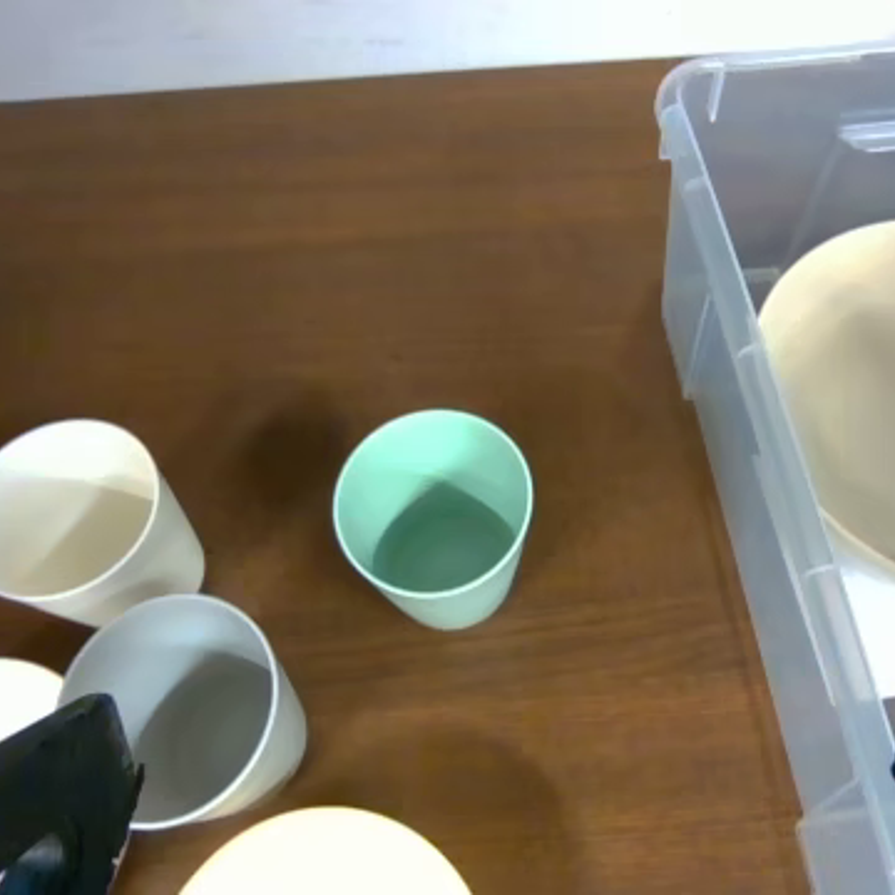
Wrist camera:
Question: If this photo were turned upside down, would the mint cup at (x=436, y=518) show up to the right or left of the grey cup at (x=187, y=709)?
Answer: left

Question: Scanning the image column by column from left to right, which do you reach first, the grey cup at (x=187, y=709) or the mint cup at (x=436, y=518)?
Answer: the grey cup

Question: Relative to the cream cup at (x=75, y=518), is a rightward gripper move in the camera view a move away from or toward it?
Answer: away from

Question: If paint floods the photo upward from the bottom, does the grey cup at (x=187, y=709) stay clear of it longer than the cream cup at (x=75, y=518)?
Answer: no

